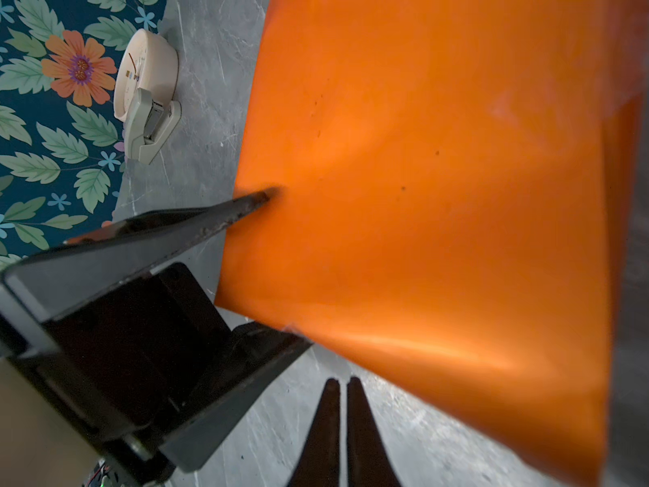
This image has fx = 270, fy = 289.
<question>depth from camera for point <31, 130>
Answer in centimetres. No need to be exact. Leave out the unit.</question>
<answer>47</answer>
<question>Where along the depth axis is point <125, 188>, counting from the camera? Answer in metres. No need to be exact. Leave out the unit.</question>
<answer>0.49</answer>
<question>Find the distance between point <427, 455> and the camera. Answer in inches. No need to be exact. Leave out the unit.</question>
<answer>5</answer>
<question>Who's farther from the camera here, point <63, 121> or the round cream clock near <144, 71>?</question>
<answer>point <63, 121></answer>
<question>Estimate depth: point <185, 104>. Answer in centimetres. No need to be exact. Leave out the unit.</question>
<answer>37</answer>
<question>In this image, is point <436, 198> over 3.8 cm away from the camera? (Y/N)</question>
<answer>Y.</answer>
